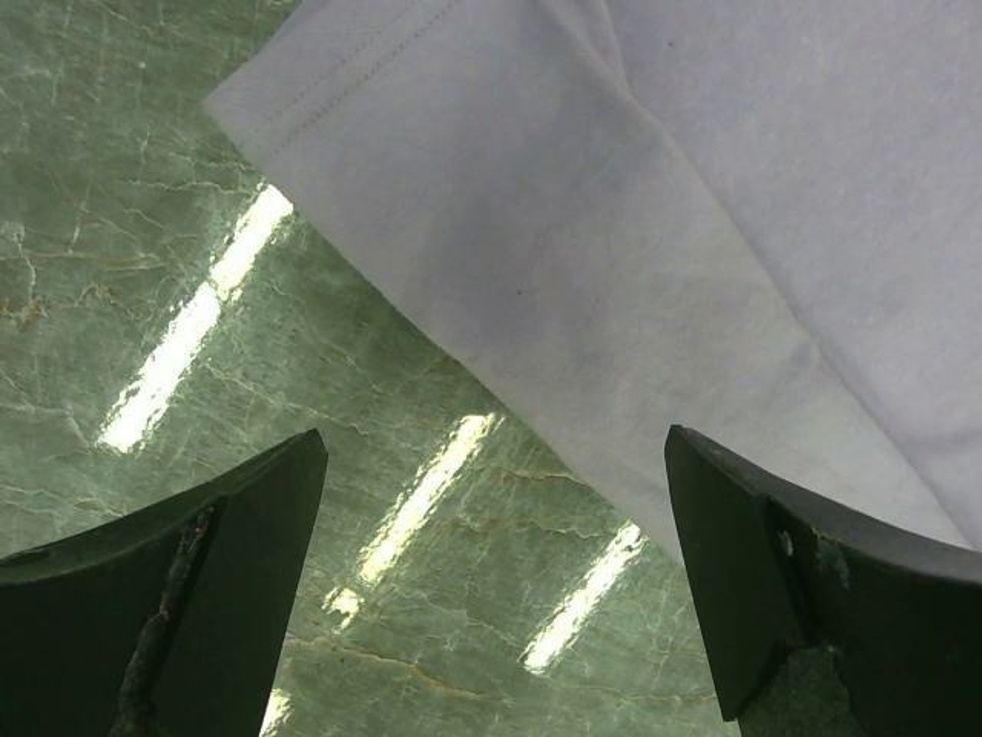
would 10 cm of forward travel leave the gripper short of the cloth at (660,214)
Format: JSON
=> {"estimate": false}
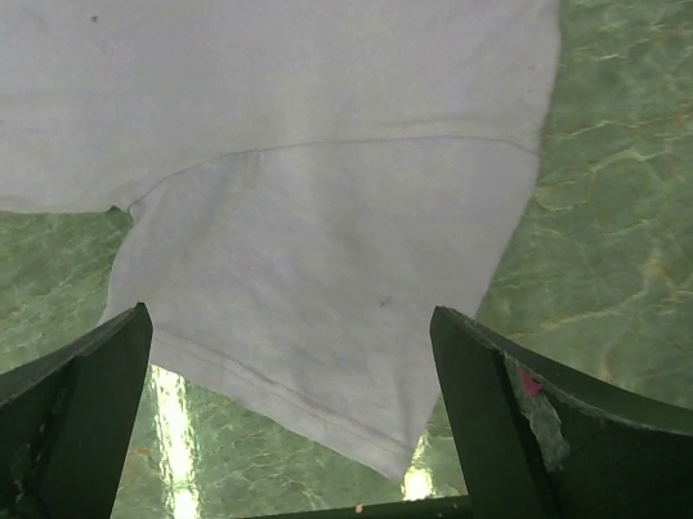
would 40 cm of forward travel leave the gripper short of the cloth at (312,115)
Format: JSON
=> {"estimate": false}
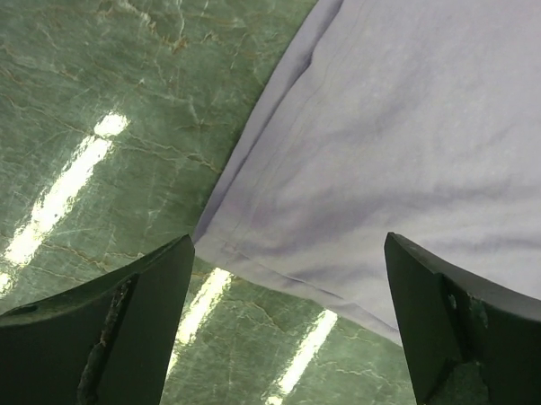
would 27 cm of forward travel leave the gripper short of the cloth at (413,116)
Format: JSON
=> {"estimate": false}
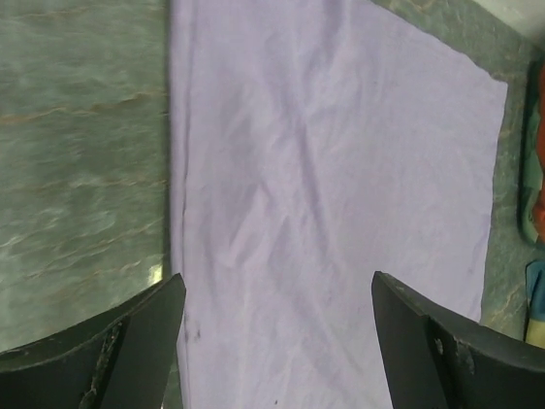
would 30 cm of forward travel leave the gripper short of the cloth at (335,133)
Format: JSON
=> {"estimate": false}
